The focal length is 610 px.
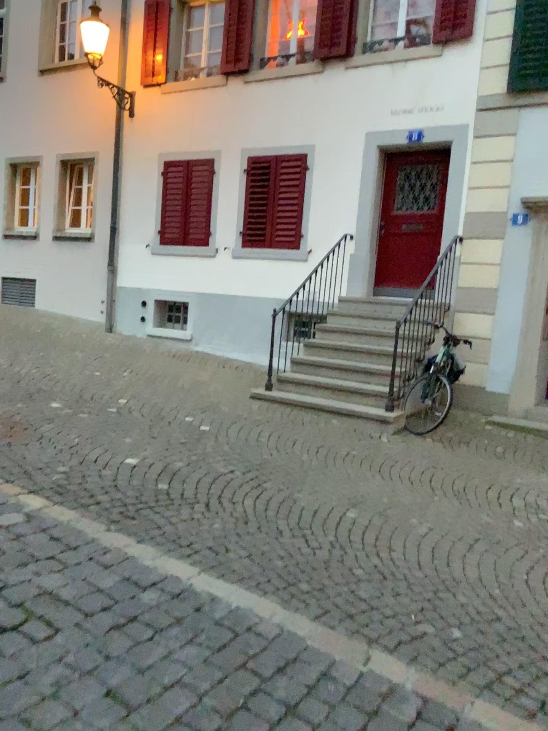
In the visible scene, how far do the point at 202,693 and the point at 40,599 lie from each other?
0.83 m

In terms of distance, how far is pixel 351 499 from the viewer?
169 inches

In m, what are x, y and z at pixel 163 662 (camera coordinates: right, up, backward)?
(-0.40, -1.10, -2.18)

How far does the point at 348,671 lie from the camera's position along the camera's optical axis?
2340mm

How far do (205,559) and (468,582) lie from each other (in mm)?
1424

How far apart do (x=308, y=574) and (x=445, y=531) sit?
1.25m

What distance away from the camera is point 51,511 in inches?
132

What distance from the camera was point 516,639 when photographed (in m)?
2.78

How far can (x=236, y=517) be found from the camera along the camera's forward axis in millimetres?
3721

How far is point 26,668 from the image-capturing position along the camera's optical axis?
6.63 feet

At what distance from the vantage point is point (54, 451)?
173 inches

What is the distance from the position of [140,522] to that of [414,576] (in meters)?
1.54

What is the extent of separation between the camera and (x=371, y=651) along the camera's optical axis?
2.52 meters

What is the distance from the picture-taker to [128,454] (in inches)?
180

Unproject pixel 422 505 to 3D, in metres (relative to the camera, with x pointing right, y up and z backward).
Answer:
(1.08, -1.07, -4.38)

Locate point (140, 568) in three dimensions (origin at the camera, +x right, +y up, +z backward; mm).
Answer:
(-633, -1001, -2877)
